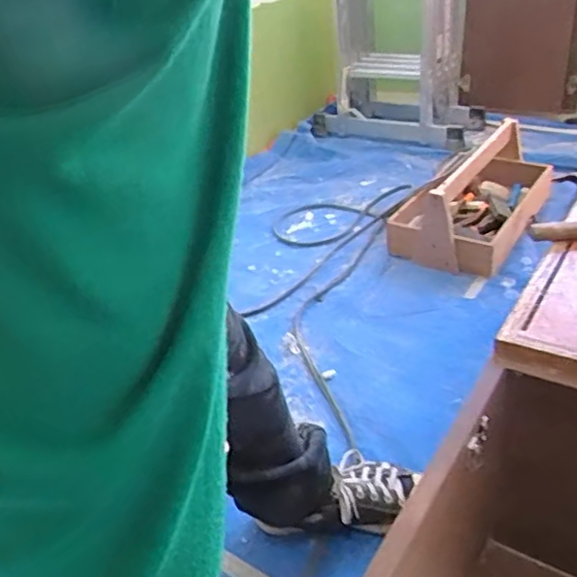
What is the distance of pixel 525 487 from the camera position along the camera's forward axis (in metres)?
0.738

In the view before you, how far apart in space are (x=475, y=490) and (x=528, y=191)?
1096 mm

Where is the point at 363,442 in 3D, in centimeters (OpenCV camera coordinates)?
(12.5, 25.5, 104.8)

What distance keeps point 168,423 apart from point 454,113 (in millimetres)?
2085

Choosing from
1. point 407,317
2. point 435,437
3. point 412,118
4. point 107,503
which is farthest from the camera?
point 412,118

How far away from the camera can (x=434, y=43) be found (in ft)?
6.327

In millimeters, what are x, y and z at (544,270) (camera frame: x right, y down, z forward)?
(326, -23, 793)

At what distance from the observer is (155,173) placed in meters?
0.173

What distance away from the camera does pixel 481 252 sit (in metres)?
1.372

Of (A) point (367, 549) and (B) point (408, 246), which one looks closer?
(A) point (367, 549)

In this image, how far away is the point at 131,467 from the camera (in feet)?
0.660

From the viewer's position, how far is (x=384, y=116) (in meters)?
2.196

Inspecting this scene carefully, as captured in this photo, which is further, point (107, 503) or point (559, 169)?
point (559, 169)

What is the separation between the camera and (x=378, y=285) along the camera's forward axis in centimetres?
144.2

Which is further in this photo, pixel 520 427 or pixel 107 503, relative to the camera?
pixel 520 427

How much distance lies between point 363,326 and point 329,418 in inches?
10.11

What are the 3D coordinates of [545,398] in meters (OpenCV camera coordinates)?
(0.276, 0.118, 0.674)

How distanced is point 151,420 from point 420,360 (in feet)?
3.382

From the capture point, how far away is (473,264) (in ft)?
4.637

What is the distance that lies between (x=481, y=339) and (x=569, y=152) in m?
0.806

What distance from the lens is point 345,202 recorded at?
6.093ft

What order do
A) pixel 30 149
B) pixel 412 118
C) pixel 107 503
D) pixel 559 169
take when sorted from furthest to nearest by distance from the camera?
1. pixel 412 118
2. pixel 559 169
3. pixel 107 503
4. pixel 30 149

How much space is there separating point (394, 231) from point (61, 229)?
54.95 inches
